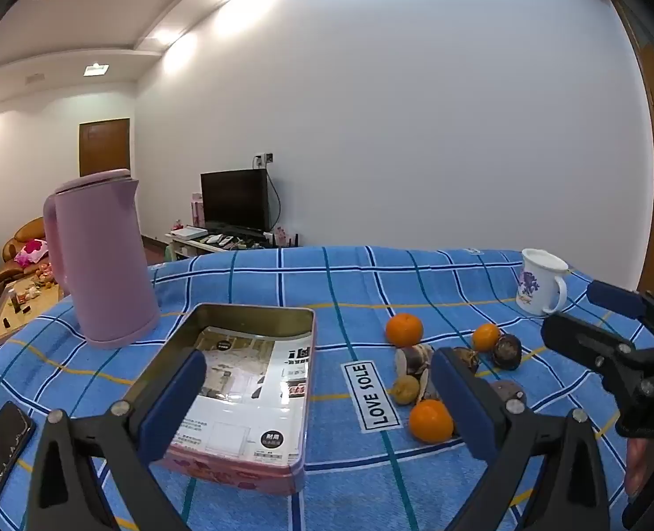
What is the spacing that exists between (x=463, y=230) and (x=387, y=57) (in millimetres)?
1046

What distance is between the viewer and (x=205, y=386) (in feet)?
0.77

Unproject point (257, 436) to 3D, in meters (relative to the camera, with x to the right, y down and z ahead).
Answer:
(-0.057, 0.143, 0.187)

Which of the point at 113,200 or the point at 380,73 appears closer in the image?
the point at 113,200

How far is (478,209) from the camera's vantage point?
3.879 ft

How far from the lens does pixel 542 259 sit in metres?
0.36

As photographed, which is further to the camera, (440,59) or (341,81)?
(341,81)

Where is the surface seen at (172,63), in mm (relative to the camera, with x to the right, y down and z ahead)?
(-1795, -2428, 2143)

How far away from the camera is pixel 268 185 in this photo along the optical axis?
1.85 m

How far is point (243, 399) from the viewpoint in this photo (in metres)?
0.23

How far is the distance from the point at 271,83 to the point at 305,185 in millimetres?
829

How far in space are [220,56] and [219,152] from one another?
3.172ft

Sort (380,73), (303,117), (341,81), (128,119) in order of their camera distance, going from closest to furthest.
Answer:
(380,73)
(341,81)
(303,117)
(128,119)

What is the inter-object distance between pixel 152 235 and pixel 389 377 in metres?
3.98

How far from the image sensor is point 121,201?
25.6 centimetres

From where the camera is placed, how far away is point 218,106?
192.0cm

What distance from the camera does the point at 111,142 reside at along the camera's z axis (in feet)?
9.06

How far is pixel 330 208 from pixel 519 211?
1096 millimetres

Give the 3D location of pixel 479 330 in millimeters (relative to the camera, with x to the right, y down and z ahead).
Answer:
(193, 81, 296)

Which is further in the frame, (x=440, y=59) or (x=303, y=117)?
(x=303, y=117)

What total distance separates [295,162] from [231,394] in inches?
65.65

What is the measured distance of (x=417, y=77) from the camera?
1119 millimetres

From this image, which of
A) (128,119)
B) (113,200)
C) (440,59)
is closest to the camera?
(113,200)
